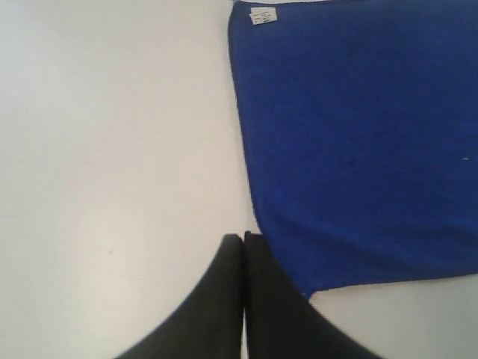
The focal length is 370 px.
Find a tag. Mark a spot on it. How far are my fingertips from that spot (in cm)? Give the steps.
Where the fingertips would meet: at (243, 261), depth ~ 12.0 cm
Tag: at (261, 15), depth ~ 39.0 cm
Forward = object depth - fingertip depth = 39.0 - 12.0 = 27.0 cm
Right of the fingertips ~ 2.4 cm
Down from the fingertips ~ -18.7 cm
Distance = sqrt(forward**2 + right**2 + down**2) = sqrt(27.0**2 + 2.4**2 + (-18.7)**2) = 32.9 cm
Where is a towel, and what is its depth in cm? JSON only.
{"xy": [358, 143], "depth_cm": 34.3}
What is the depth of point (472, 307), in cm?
30.6
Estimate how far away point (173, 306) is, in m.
0.308
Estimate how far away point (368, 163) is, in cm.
33.7
